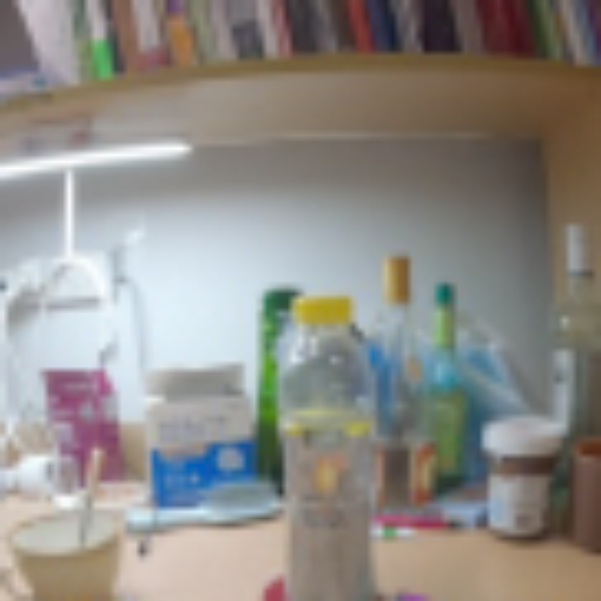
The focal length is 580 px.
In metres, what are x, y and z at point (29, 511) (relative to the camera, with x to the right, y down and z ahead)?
(-0.326, 0.247, 0.606)

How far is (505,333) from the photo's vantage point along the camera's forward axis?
82.6cm

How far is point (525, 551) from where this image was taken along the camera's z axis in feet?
1.57

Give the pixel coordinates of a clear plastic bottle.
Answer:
(326,465)

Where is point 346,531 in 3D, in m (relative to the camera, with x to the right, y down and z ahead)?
(0.034, 0.160, 0.379)

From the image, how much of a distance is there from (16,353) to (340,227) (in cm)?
54.0

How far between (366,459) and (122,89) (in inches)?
16.06

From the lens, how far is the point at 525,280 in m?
0.82

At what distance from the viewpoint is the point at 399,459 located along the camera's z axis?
601 millimetres

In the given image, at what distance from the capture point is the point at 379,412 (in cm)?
61.6

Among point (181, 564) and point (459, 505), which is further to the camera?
point (459, 505)

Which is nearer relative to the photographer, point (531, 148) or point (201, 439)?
point (201, 439)

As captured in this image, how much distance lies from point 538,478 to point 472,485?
0.432 ft

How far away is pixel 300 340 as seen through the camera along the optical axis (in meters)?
0.40

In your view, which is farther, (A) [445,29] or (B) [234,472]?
(B) [234,472]

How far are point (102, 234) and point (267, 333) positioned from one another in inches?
14.06

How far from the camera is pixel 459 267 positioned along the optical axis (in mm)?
833

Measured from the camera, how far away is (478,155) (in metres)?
0.83

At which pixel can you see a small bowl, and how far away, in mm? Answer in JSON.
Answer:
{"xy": [75, 564], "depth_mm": 360}
